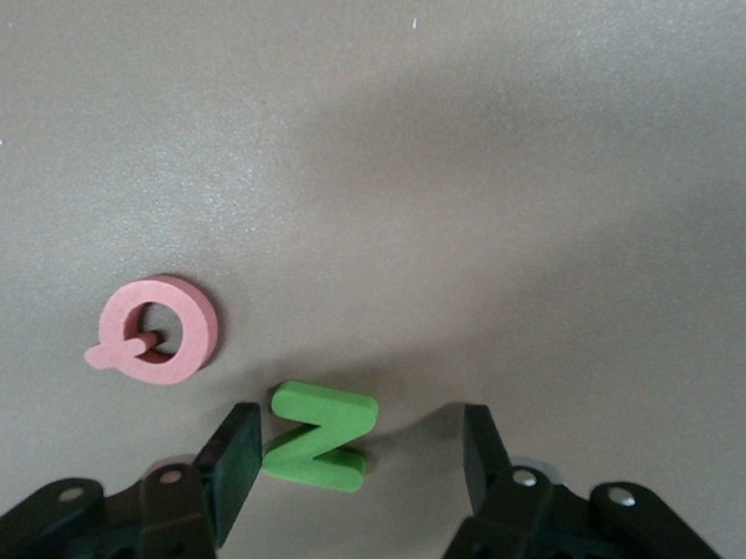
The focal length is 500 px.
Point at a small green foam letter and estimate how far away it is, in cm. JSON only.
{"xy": [308, 455], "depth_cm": 15.1}
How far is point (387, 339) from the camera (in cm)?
15.3
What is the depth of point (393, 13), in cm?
13.6
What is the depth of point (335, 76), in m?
0.140
